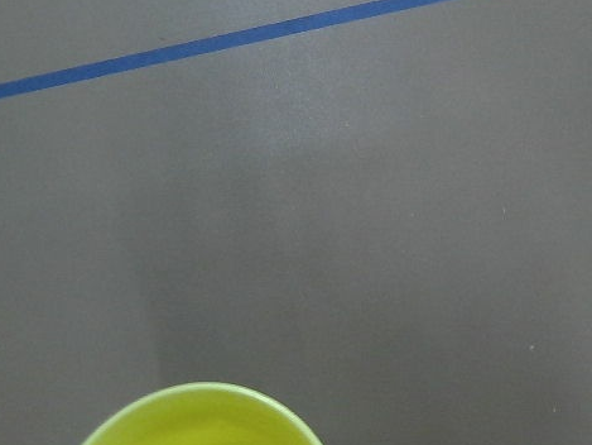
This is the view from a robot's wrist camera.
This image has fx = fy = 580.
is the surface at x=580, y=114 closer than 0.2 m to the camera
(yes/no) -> No
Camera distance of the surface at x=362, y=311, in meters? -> Roughly 0.318 m
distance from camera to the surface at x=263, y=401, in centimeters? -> Roughly 17.7 cm
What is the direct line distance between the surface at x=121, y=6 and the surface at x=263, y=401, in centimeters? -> Roughly 29.3 cm
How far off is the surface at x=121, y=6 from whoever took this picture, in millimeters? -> Roughly 372 mm
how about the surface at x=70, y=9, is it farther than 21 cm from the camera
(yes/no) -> Yes
